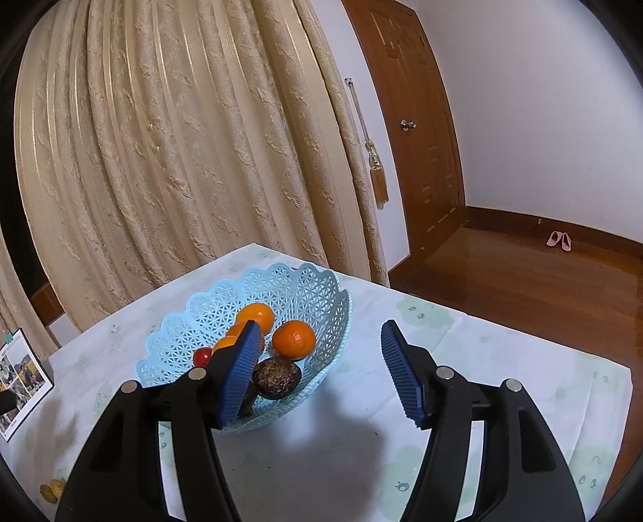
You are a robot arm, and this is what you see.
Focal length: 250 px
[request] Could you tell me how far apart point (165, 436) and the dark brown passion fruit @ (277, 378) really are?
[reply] Straight-line distance, point (165, 436) to the dark brown passion fruit @ (277, 378): 13.3 centimeters.
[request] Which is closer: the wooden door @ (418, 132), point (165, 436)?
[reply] Depth-wise, of the wooden door @ (418, 132) and point (165, 436), the nearer is point (165, 436).
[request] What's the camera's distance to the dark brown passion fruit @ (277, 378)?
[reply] The estimated depth of the dark brown passion fruit @ (277, 378) from the camera is 17.4 centimeters.
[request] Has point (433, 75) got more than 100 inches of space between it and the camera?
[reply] No.
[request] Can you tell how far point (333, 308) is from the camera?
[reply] The z-distance from the camera to point (333, 308) is 22.1 centimeters.
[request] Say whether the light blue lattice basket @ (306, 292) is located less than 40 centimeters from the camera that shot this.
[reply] Yes.
